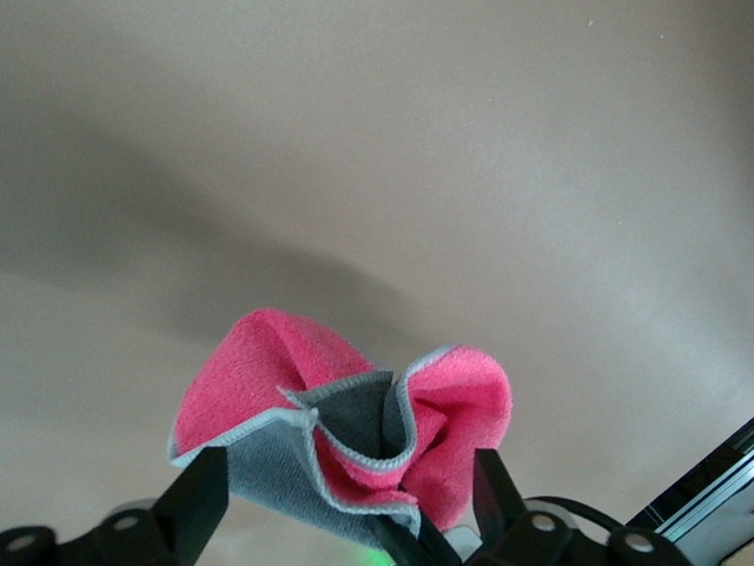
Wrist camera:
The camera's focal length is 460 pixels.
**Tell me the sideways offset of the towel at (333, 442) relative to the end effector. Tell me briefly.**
Close to 0.2 inches left.

